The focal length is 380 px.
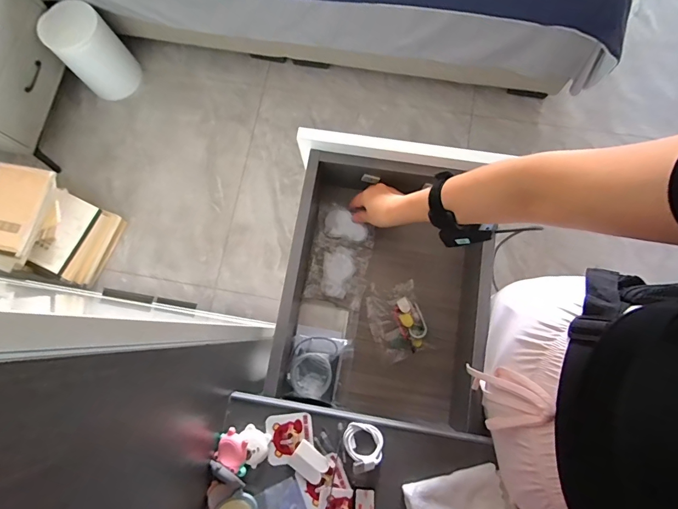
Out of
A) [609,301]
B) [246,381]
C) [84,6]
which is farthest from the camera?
[84,6]

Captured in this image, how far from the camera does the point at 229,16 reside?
107.4 cm

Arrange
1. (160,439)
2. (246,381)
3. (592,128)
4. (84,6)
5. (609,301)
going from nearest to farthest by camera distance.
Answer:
(609,301)
(160,439)
(246,381)
(84,6)
(592,128)

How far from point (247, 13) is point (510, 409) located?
3.790ft

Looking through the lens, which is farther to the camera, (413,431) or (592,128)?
(592,128)

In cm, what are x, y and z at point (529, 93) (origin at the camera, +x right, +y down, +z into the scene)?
(60.4, -51.0, 119.3)

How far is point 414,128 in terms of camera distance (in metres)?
1.27

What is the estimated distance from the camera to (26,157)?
1.15 m

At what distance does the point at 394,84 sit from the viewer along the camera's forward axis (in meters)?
1.25

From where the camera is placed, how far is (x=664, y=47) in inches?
44.45

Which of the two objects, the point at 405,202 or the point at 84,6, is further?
the point at 84,6

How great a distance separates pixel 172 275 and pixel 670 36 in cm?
169.6

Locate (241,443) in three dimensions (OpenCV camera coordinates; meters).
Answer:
(-0.111, 0.216, 0.430)

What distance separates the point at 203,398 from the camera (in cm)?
46.6

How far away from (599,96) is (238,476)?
4.567 ft

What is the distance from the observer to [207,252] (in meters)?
1.22

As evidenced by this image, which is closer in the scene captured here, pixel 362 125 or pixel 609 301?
pixel 609 301

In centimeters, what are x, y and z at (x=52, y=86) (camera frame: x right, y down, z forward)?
(-85.8, -50.1, 112.7)

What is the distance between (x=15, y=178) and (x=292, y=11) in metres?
0.88

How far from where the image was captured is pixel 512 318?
1.456 feet

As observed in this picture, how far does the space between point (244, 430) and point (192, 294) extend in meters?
0.82

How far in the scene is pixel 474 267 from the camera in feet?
2.03

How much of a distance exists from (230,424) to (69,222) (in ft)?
3.24
